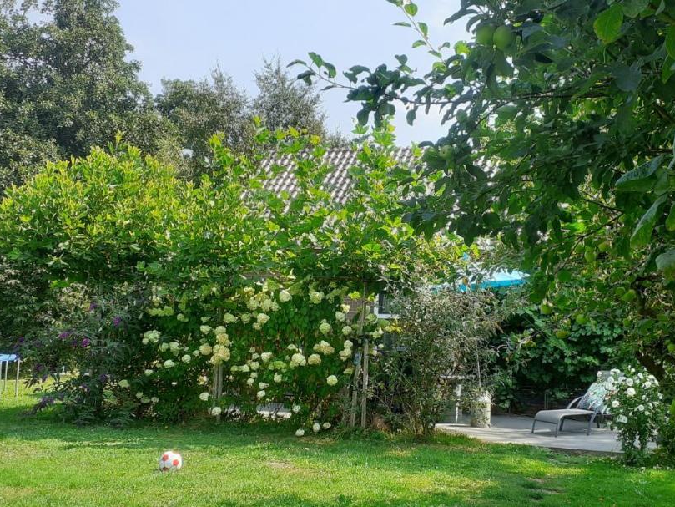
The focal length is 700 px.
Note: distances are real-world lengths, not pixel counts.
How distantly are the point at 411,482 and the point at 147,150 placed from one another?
63.6 feet

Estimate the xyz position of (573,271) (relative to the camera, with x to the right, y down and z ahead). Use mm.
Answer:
(1124, 84, 3248)

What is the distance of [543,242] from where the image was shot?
7.57 ft

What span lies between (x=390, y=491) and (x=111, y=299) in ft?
17.2

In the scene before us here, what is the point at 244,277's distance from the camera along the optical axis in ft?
27.7

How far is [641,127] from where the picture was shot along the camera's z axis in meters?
1.90

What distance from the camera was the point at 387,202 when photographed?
275 inches

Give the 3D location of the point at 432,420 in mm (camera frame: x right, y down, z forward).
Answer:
(1068, 1870, 7794)

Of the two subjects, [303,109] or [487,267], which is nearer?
[487,267]

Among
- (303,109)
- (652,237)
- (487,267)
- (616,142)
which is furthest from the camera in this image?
(303,109)

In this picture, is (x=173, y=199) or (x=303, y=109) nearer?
(x=173, y=199)

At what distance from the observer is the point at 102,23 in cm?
2359

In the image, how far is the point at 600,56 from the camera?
1.62m

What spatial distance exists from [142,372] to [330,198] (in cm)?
347

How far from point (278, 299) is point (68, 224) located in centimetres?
278

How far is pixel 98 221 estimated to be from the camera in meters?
9.05

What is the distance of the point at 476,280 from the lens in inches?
230

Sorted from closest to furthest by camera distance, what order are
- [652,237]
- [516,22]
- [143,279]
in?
[516,22] < [652,237] < [143,279]

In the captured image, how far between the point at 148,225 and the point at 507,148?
7757 millimetres

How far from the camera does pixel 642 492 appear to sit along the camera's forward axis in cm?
542

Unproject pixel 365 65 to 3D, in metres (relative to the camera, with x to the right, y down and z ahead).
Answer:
(0.08, -0.54, 2.02)

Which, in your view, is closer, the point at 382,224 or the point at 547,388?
the point at 382,224

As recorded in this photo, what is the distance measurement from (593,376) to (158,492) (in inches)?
305
